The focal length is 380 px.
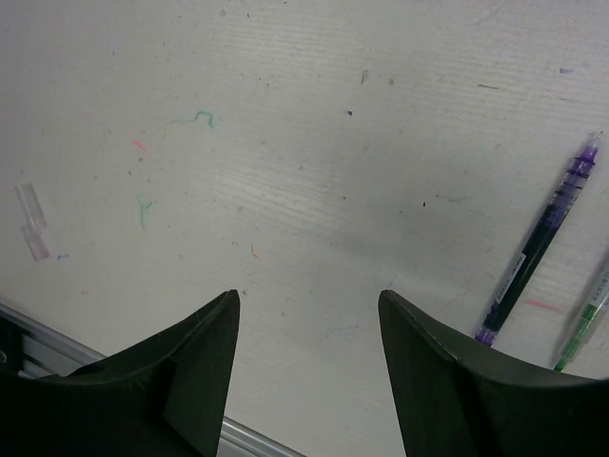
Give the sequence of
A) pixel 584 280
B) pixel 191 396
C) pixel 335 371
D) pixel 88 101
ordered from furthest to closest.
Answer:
pixel 88 101 > pixel 335 371 > pixel 584 280 > pixel 191 396

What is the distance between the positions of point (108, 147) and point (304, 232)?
16.7 centimetres

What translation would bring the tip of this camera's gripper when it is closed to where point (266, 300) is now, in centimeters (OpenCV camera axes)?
(-3.0, 2.8, 11.1)

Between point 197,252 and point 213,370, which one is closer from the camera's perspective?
point 213,370

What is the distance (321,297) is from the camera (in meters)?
0.244

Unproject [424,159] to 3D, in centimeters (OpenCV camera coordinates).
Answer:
(6.1, -4.0, 20.2)

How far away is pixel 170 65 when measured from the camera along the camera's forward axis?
24.4 centimetres

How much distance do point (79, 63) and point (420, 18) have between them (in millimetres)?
240

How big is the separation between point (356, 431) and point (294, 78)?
23.5cm

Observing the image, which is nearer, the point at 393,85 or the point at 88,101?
the point at 393,85

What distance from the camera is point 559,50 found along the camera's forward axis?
170mm

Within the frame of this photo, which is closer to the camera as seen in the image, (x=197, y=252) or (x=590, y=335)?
(x=590, y=335)

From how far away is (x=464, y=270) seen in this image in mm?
208

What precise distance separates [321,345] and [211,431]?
15.1cm

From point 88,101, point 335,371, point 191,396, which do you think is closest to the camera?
point 191,396

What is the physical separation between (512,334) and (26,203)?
0.394 metres

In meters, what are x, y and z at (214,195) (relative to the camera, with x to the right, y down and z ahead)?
(-0.066, -0.026, 0.255)

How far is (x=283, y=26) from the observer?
0.212 m

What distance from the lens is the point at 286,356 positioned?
26.5 cm

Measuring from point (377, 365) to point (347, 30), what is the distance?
0.655ft

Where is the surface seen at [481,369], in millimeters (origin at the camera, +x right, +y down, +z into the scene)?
(32, 26, 70)

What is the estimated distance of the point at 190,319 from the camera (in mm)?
107

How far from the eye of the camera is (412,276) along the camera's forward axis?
219 mm

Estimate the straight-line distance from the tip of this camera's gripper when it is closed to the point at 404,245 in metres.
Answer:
0.088

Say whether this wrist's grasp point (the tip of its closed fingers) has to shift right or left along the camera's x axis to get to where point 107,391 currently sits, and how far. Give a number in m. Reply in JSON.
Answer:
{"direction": "left", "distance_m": 0.028}

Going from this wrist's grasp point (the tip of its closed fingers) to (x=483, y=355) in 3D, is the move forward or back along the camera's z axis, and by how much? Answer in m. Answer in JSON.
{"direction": "back", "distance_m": 0.069}

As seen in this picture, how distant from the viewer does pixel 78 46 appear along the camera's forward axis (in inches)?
10.51
